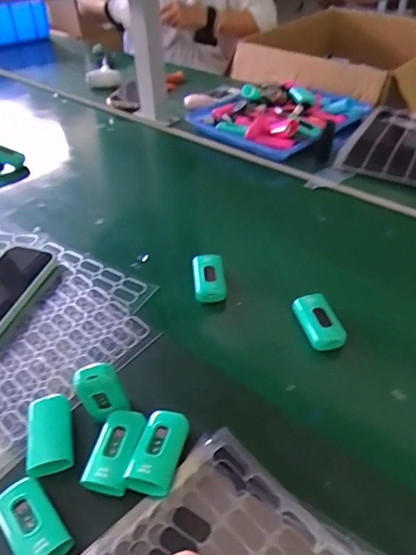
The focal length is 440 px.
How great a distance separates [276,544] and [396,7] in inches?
111.19

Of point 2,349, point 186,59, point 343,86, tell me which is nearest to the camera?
point 2,349

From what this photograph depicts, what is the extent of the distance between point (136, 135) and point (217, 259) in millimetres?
460

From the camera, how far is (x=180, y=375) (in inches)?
17.24

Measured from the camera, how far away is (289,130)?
2.465ft

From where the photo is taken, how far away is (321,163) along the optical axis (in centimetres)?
73.8

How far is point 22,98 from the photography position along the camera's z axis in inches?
44.59

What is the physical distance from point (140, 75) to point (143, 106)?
0.233 feet

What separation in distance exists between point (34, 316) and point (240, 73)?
799mm

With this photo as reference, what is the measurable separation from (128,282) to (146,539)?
28.4 cm

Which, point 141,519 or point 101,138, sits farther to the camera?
point 101,138

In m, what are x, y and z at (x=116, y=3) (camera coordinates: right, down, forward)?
(-0.231, -0.694, 1.114)

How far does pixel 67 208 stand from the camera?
0.805 m

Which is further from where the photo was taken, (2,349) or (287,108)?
(287,108)

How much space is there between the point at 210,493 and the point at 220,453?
33 millimetres

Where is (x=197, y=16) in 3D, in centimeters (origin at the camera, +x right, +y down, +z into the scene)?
(-2.7, -68.3, 115.2)

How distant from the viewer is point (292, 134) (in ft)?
2.470

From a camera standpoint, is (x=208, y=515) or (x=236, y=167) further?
(x=236, y=167)

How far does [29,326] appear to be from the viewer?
49.2 cm

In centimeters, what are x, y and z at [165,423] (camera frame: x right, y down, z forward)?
(-3.7, 12.7, 38.1)

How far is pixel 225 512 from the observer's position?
337mm

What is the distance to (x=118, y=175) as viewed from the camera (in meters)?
0.922

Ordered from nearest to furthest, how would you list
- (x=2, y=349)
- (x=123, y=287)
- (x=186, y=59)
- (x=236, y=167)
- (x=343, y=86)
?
(x=2, y=349) < (x=123, y=287) < (x=236, y=167) < (x=343, y=86) < (x=186, y=59)
